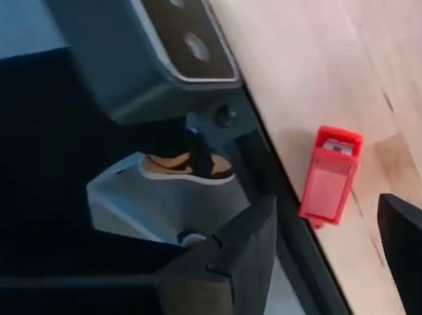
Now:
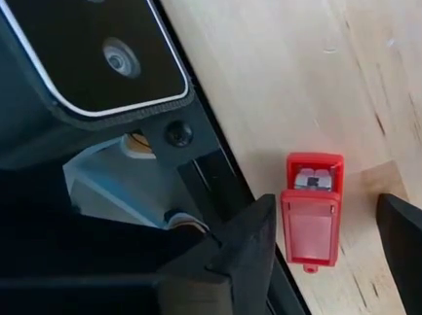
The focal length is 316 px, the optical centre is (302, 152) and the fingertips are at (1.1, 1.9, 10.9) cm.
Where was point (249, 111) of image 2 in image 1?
[282, 97]
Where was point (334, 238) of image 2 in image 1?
[344, 198]
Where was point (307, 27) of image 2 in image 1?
[329, 29]
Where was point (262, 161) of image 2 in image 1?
[294, 138]
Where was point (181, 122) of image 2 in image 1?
[227, 106]
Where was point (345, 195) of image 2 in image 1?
[361, 163]
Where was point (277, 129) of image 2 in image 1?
[306, 111]
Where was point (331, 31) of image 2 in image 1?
[347, 31]
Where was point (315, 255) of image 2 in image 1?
[325, 213]
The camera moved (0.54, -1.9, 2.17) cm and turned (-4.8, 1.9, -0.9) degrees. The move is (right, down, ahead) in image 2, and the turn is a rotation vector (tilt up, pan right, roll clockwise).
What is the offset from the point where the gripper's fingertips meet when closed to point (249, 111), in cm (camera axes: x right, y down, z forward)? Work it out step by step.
In image 1: (282, 97)
Lens distortion: small
With the camera's turn undone = (282, 97) rotated by (4.8, -1.9, 0.9) degrees = (272, 69)
Shift in y = 69 - 111 = -42 px
Pixels from centre = 69 - 152 = -83 px
Depth = (focal length · move down - pixels from centre · move ahead) / shift = (316 · (-1.9) - (-83) · 2.17) / (-42) = (-600.4 - (-180.11)) / (-42) = -420.29 / (-42) = 10.0 cm
Right of the camera = (x - centre x) · depth / focal length = (249 - 302) · 10.0 / 316 = -1.7 cm
Down from the camera = (y - centre y) · depth / focal length = (111 - 152) · 10.0 / 316 = -1.3 cm
From the fingertips = (right, down, depth) - fingertips = (-1.7, -1.3, 10.0) - (1.1, 1.9, 10.9) = (-2.8, -3.2, -0.9) cm
Between the fingers? no
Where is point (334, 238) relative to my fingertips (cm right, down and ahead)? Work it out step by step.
In image 1: (344, 198)
Lens distortion: small
With the camera's turn undone = (344, 198) rotated by (4.8, -1.9, 0.9) degrees = (333, 172)
Shift in y = 172 - 238 = -66 px
Pixels from centre = 172 - 152 = 20 px
Depth = (focal length · move down - pixels from centre · move ahead) / shift = (316 · (-1.9) - 20 · 2.17) / (-66) = (-600.4 - 43.4) / (-66) = -643.8 / (-66) = 9.8 cm
Right of the camera = (x - centre x) · depth / focal length = (334 - 302) · 9.8 / 316 = 1.0 cm
Down from the camera = (y - centre y) · depth / focal length = (238 - 152) · 9.8 / 316 = 2.7 cm
From the fingertips = (right, down, depth) - fingertips = (1.0, 2.7, 9.8) - (1.1, 1.9, 10.9) = (-0.1, 0.8, -1.1) cm
Between the fingers? yes
